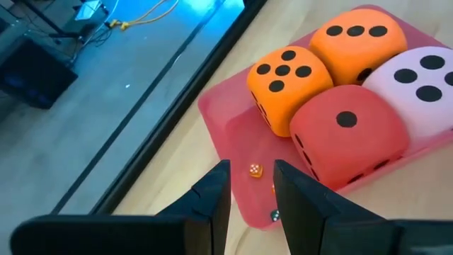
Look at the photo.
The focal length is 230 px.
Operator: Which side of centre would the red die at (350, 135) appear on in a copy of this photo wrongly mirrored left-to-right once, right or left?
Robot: Left.
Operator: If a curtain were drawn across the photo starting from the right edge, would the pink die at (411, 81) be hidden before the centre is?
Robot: Yes.
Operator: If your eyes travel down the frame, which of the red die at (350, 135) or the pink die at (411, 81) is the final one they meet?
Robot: The red die.
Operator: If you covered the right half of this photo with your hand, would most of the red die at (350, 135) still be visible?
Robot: No.
